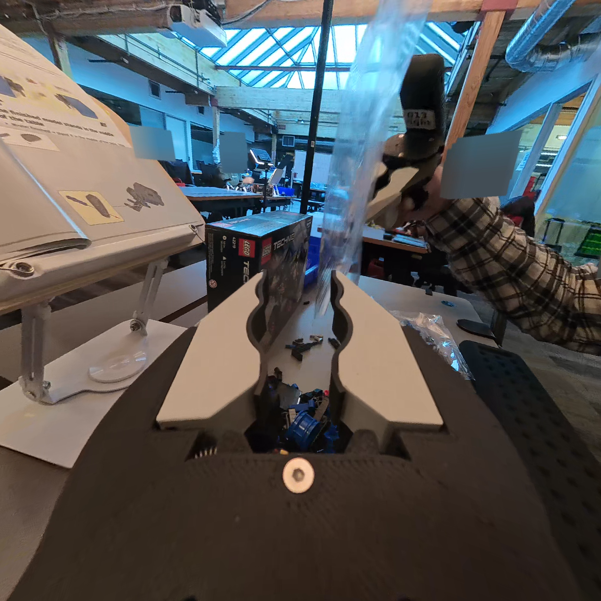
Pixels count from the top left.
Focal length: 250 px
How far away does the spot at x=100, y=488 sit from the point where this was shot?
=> 5.1 centimetres
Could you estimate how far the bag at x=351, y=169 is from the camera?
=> 19.9 centimetres
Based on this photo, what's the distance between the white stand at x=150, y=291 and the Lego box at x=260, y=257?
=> 17.9 centimetres
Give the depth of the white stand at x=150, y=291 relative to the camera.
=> 35.4 centimetres
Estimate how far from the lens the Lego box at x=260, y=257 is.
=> 29.3 centimetres
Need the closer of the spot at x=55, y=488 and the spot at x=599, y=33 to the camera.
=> The spot at x=55, y=488
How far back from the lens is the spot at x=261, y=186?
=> 325.8 centimetres
